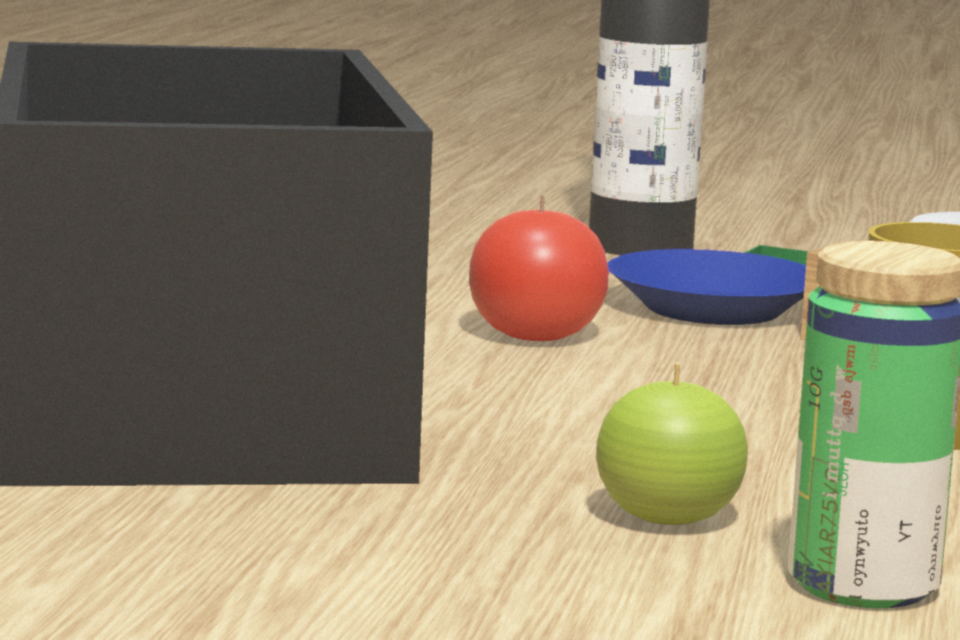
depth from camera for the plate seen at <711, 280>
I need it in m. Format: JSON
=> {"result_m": 1.59}
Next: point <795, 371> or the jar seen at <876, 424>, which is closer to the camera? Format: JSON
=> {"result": "jar seen at <876, 424>"}
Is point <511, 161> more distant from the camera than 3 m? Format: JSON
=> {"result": false}
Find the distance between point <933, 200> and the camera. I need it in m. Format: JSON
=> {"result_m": 1.98}
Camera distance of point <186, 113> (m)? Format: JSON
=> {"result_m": 1.39}
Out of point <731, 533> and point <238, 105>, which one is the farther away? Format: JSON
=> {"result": "point <238, 105>"}
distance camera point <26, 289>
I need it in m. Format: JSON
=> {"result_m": 1.10}
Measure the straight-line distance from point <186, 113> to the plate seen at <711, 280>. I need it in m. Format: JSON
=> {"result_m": 0.39}
